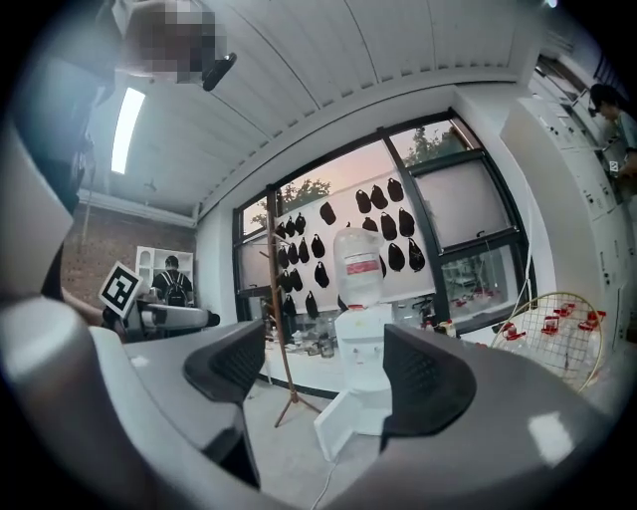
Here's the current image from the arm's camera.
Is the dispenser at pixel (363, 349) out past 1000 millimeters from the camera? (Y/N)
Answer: N
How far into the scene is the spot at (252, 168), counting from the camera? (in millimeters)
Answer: about 1830 millimeters
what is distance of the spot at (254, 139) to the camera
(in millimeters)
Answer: about 1602 millimeters
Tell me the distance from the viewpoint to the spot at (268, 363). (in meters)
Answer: about 1.361 meters
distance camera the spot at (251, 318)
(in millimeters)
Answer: about 2126 millimeters
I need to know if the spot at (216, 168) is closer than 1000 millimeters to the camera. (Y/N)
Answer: N
